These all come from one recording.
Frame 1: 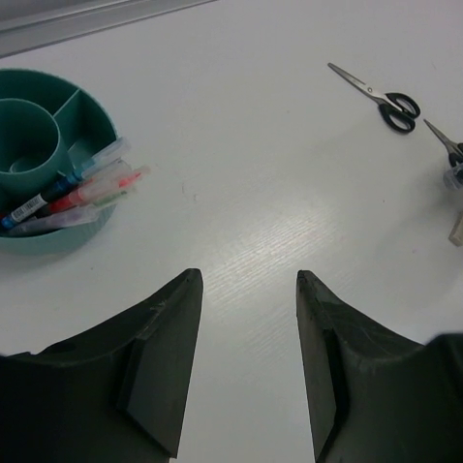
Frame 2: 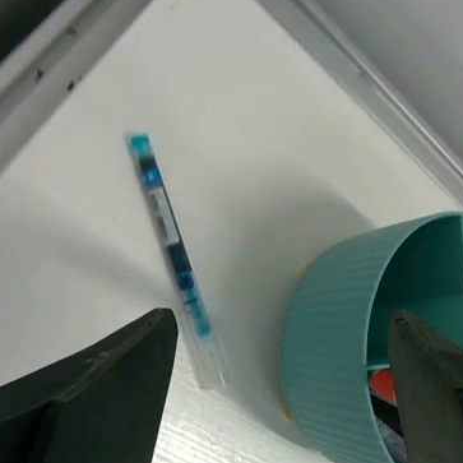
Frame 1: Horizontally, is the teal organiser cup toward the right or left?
left
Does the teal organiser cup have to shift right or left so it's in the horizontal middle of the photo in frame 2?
left
